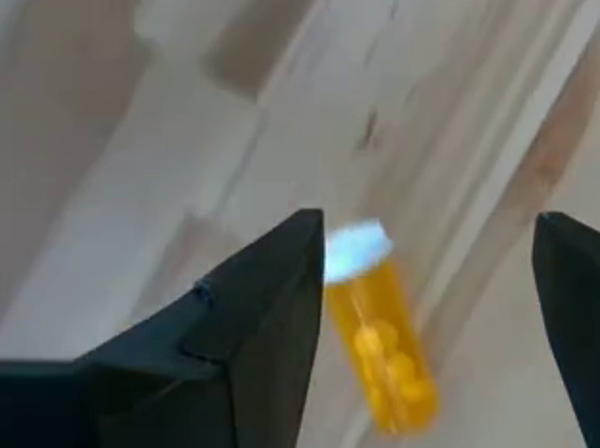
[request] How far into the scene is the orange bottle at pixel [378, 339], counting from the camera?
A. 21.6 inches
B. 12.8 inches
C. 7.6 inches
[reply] C
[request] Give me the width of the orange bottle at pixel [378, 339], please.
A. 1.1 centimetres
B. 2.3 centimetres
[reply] B
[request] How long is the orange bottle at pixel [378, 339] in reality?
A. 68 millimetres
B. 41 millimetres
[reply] A
